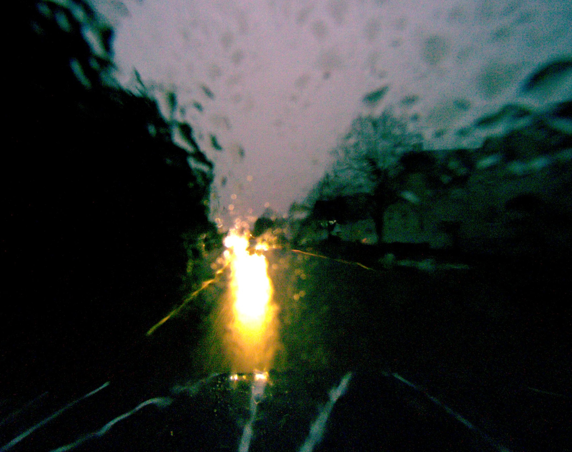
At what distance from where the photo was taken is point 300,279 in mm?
10319

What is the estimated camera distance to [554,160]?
1521cm

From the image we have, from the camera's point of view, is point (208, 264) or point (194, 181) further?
point (208, 264)

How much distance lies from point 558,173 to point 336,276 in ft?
43.9

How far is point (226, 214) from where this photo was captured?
40601mm

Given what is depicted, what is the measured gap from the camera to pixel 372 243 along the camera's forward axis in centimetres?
3081

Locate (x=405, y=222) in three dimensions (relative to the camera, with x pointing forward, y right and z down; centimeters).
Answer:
(2856, 1241, -24)

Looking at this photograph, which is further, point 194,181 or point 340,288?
point 194,181

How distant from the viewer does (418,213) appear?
2592 cm

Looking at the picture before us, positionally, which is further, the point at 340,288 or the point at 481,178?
the point at 481,178

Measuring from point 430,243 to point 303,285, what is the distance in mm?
18078

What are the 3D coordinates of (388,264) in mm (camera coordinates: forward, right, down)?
(13575, 5116, 1989)

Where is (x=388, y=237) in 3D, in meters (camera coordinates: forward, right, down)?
(27.89, 10.42, 1.27)

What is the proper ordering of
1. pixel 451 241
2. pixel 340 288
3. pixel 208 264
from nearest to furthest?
pixel 340 288
pixel 208 264
pixel 451 241

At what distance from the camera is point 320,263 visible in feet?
55.3

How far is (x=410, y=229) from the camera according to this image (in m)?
27.3

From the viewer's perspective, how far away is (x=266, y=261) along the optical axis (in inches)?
703

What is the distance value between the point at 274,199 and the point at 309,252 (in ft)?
65.8

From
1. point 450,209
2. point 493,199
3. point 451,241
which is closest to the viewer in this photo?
point 493,199

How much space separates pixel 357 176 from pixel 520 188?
32.3 ft

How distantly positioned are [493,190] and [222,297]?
19564 mm

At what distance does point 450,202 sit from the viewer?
2603 cm

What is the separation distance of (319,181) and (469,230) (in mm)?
15725
